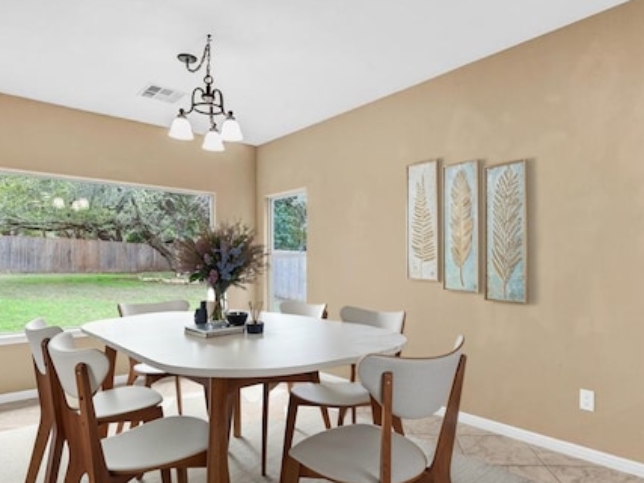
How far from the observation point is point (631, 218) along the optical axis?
2.42 metres

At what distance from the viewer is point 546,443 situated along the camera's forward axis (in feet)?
8.88

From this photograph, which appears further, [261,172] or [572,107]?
[261,172]

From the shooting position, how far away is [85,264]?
14.4 ft

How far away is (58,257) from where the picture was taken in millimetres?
4223

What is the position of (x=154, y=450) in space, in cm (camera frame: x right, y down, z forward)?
(-58, 72, 158)

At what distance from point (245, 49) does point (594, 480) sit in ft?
10.6

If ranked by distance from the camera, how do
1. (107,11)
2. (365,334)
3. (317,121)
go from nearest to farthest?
(365,334), (107,11), (317,121)

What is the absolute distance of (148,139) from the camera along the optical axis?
4.62 m

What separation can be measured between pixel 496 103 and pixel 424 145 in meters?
0.63

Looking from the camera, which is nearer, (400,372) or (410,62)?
(400,372)

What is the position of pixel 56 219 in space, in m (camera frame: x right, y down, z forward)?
(-2.36, -0.19, 4.22)

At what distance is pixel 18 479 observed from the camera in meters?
2.41

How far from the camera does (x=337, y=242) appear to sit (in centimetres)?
436

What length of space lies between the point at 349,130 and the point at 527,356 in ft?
8.09

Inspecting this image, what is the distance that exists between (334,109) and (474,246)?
1882mm

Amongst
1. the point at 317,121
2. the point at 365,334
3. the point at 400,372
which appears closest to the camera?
the point at 400,372

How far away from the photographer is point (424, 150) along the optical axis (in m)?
3.55

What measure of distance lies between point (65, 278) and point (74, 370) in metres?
3.20

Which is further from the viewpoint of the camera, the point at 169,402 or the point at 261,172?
the point at 261,172

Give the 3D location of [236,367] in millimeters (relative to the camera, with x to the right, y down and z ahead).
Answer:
(-266, 395, 1431)

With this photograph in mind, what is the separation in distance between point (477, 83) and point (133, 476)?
3.03 metres

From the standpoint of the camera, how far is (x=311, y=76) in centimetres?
349
